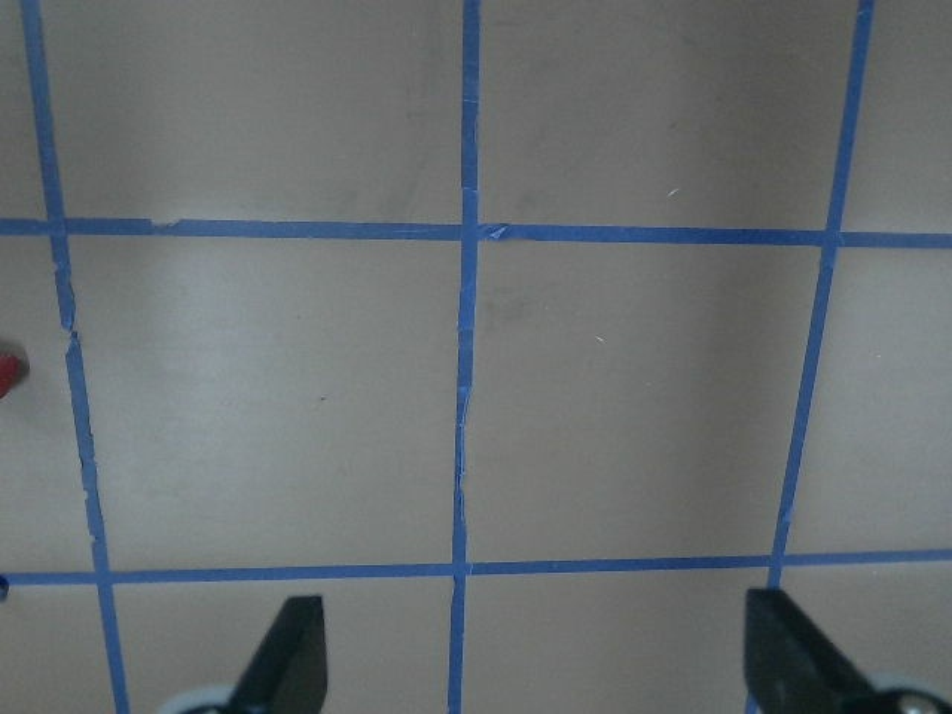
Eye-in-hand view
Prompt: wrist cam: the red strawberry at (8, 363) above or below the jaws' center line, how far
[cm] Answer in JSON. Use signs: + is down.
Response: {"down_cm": -2.9}

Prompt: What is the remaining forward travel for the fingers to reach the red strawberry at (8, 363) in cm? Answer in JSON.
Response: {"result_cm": 25.3}

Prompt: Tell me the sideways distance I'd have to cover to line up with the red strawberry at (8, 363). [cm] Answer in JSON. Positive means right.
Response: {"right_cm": -29.7}

